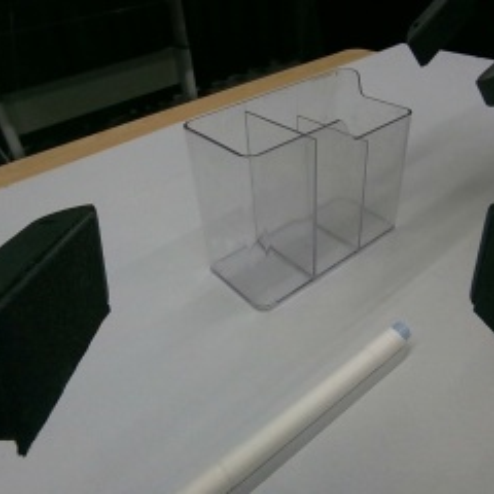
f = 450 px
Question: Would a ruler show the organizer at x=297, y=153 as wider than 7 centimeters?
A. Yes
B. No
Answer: A

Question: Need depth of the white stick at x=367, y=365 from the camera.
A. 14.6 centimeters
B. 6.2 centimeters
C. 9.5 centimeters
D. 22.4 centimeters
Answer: D

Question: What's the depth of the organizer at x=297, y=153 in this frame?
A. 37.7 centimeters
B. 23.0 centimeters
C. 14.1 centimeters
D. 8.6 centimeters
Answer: B

